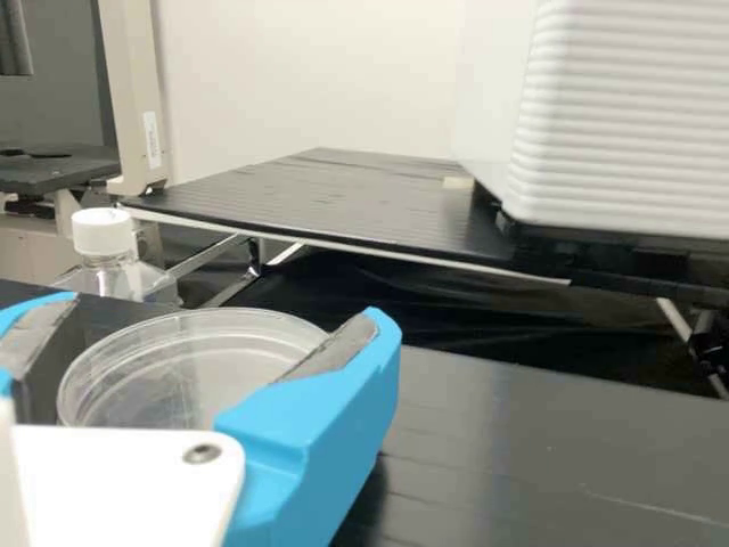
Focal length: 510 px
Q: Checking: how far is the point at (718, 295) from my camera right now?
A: The estimated depth of the point at (718, 295) from the camera is 341 millimetres.
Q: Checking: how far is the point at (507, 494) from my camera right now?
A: The estimated depth of the point at (507, 494) from the camera is 161 millimetres.
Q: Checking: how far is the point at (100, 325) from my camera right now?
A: The estimated depth of the point at (100, 325) from the camera is 247 millimetres.
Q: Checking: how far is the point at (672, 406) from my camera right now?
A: The estimated depth of the point at (672, 406) from the camera is 211 millimetres.
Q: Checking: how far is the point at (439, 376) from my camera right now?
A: The estimated depth of the point at (439, 376) from the camera is 222 millimetres.
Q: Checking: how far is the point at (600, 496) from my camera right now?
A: The estimated depth of the point at (600, 496) from the camera is 163 millimetres.
